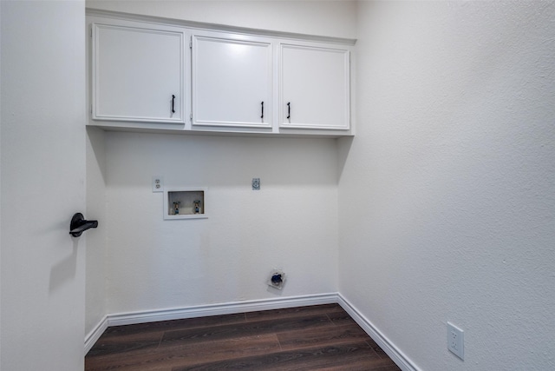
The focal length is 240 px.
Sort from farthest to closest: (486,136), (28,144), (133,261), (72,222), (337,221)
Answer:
(337,221) > (133,261) > (486,136) > (72,222) > (28,144)

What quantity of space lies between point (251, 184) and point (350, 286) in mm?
1188

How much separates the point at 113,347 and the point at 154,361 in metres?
0.36

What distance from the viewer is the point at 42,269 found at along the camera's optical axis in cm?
64

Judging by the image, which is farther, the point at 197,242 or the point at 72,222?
the point at 197,242

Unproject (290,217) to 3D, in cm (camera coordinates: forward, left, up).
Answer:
(209, -11, -28)

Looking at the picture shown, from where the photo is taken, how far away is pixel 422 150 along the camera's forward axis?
1.24 m

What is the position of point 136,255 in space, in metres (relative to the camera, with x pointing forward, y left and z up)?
(1.84, 1.10, -0.54)

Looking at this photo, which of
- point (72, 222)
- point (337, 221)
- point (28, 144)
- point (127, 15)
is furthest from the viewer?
point (337, 221)

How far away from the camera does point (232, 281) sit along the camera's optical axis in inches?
78.7

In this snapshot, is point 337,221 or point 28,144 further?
point 337,221

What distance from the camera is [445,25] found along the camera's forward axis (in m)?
1.10

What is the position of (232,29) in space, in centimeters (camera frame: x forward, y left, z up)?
(169, 32, 112)

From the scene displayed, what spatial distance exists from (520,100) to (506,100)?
0.05 metres

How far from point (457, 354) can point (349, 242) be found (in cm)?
97

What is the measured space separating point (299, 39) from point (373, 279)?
1.84 m

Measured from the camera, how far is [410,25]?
4.30 feet

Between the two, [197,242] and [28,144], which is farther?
[197,242]

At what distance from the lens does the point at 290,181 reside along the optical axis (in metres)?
2.09

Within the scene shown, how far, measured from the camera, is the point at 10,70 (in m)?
0.54

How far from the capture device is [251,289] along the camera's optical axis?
2035 millimetres

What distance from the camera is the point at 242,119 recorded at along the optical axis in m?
1.72

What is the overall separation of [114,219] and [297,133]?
5.06 ft
